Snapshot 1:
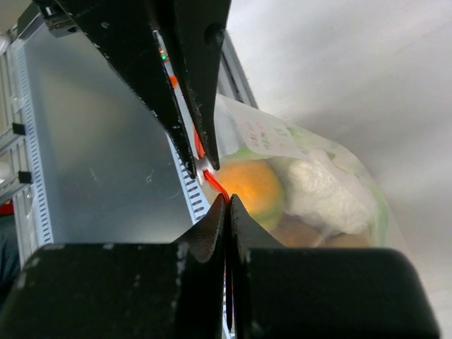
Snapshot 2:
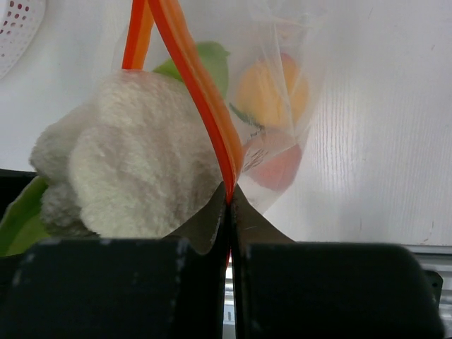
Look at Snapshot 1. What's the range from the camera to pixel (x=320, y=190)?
0.268 m

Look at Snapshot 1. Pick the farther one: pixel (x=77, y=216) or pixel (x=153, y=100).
pixel (x=77, y=216)

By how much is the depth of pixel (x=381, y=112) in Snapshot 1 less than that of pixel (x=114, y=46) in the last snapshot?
0.061 m

